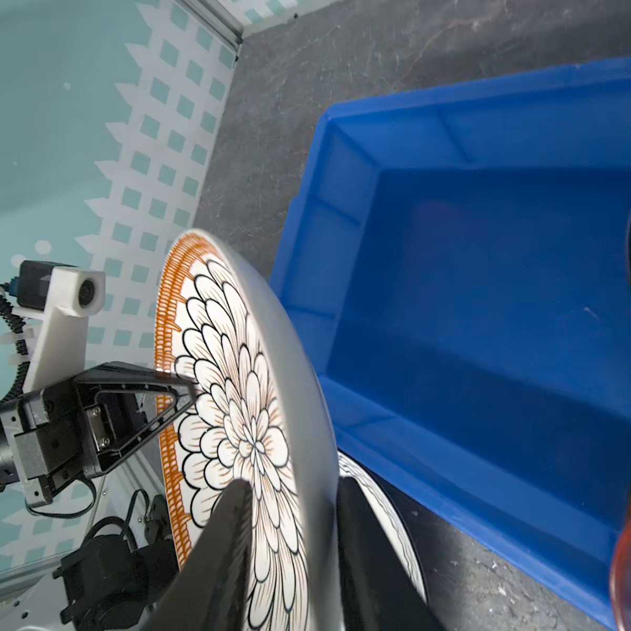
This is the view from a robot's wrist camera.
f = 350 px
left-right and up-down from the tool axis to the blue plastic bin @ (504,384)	right 16.2 cm / down 8.6 cm
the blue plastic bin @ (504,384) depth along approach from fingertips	15.0 cm
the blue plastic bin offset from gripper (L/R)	right 16.2 cm
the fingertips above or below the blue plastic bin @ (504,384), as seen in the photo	below
